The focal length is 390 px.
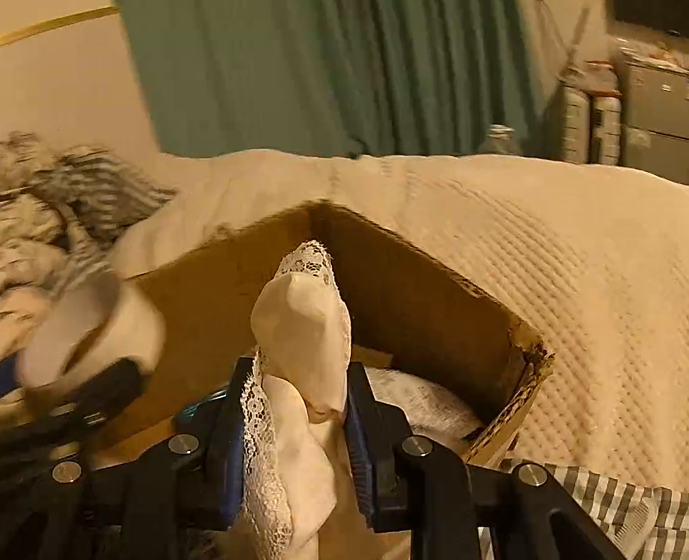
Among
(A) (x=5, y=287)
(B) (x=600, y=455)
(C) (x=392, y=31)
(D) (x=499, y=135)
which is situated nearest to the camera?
(B) (x=600, y=455)

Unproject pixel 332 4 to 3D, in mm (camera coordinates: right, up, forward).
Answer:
(-18, 1405, 1633)

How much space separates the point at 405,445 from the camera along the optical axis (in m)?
0.082

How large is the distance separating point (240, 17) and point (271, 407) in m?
1.476

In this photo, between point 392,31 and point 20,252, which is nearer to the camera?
point 20,252

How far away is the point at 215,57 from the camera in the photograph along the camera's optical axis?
108.3cm

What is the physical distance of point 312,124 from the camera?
65.53 inches

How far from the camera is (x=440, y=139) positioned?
2222mm

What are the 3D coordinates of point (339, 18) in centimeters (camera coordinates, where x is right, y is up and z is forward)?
(1.0, 136.2, 170.5)

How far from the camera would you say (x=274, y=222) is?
0.976 feet

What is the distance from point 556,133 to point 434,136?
0.759 m

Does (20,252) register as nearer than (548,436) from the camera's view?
No

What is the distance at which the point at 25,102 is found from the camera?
565 millimetres

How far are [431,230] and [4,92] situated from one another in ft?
2.892

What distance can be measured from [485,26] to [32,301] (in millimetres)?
2246

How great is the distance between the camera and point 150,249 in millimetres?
560

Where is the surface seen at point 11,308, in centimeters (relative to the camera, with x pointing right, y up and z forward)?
(-26.7, -2.6, 22.8)

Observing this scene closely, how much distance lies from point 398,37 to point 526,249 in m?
2.122

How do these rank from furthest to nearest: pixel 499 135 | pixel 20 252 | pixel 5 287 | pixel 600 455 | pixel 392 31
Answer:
pixel 392 31 → pixel 499 135 → pixel 20 252 → pixel 5 287 → pixel 600 455

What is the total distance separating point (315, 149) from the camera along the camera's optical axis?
1.732 meters

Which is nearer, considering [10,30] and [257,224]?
[257,224]

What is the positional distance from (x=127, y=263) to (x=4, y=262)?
238 millimetres

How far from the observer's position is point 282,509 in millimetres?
84
